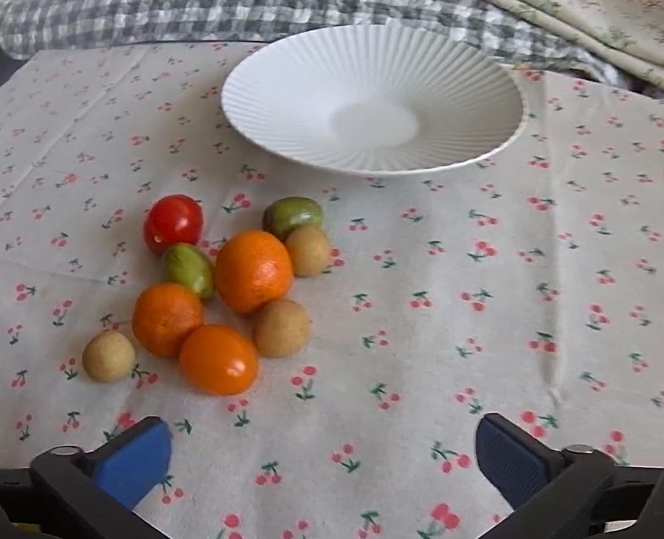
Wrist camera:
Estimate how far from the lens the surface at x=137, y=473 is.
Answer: approx. 10.3 cm
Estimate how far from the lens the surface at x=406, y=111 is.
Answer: approx. 38.3 cm
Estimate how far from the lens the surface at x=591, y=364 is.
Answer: approx. 23.6 cm
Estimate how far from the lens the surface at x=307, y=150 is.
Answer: approx. 31.9 cm
